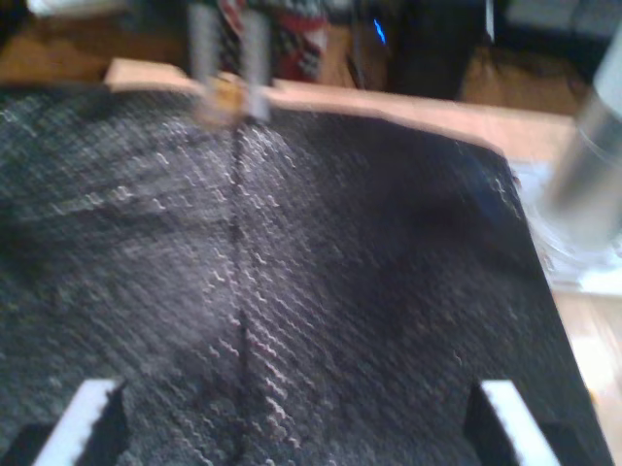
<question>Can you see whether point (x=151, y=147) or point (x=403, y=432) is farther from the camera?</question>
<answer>point (x=151, y=147)</answer>
